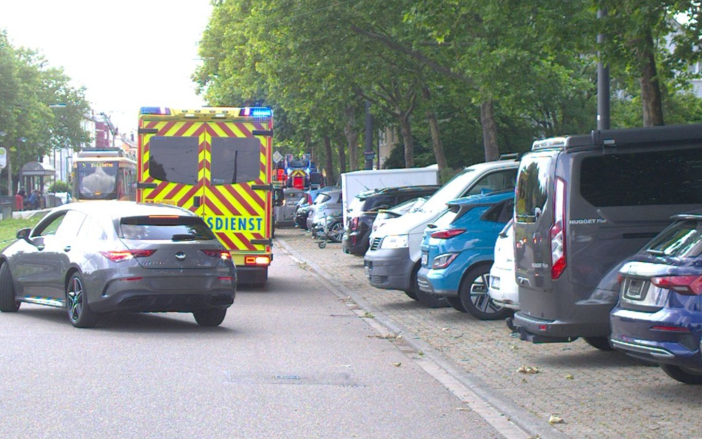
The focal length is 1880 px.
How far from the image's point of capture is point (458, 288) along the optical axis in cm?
2265

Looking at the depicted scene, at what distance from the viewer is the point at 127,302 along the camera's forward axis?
20.8 meters

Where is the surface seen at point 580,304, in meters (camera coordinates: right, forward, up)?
(1.98, 16.25, -0.73)

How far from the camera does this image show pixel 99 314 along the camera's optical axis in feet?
69.7

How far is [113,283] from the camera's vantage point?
68.5 ft

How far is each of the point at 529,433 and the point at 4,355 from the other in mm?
6558

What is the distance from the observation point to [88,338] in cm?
1974

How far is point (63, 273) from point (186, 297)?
231 cm

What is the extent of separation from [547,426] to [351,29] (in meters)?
45.8

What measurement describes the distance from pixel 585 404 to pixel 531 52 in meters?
37.9

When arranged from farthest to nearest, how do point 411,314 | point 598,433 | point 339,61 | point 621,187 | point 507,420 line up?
point 339,61 > point 411,314 > point 621,187 > point 507,420 > point 598,433

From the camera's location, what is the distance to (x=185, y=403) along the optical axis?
1380cm

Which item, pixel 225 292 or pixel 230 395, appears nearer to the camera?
pixel 230 395

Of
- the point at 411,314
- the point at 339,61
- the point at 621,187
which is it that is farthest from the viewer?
the point at 339,61

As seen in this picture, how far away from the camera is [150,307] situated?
2126 centimetres

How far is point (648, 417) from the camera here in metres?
13.0

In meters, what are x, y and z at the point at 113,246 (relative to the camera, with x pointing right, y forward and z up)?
(-2.70, 21.18, -0.31)

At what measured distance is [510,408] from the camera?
13864mm

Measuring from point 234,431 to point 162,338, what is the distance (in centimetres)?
777

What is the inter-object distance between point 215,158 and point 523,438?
58.9 feet

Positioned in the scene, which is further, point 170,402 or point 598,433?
point 170,402

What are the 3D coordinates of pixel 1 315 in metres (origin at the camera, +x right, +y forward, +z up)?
(-4.28, 22.87, -1.17)

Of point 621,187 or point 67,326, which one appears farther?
point 67,326
